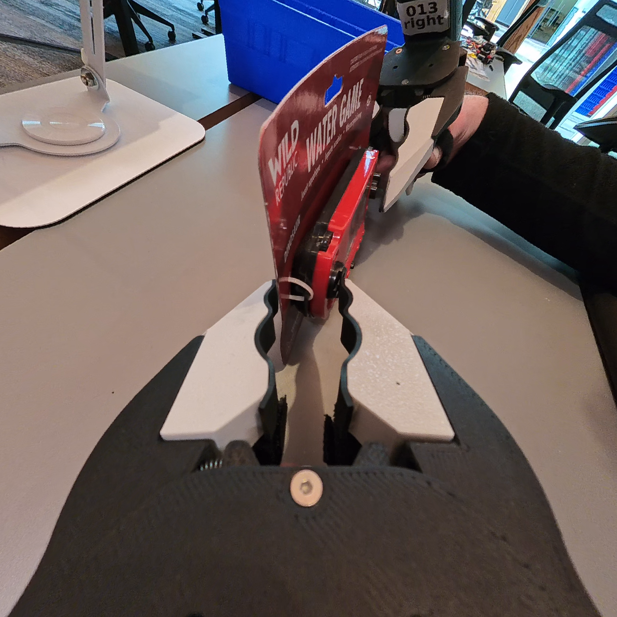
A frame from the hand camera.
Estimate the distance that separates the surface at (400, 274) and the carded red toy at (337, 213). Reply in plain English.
~14.2 cm
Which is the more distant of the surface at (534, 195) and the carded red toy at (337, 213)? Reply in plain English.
I'd go with the surface at (534, 195).
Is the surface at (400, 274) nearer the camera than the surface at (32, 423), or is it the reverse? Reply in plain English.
The surface at (32, 423) is nearer the lens.
